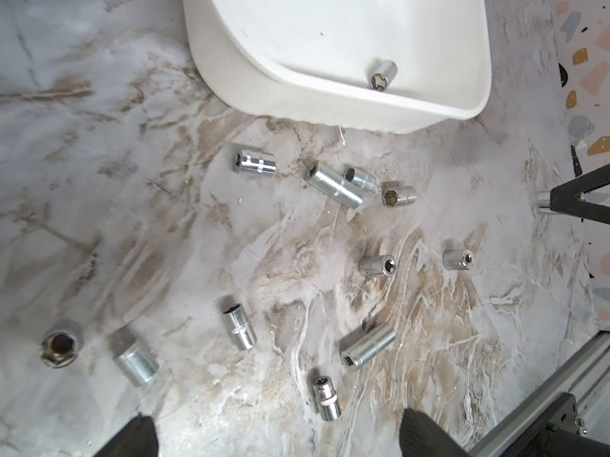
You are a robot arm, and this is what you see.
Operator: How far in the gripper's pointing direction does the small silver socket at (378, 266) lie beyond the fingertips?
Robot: Roughly 15 centimetres.
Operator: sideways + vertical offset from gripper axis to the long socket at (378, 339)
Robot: Right by 8 centimetres, down by 8 centimetres.
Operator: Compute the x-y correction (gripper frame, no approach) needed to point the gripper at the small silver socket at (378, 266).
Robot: Right by 8 centimetres, down by 3 centimetres.
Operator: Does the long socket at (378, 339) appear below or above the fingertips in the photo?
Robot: Above.
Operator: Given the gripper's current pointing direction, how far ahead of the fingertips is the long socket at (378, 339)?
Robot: Roughly 13 centimetres.
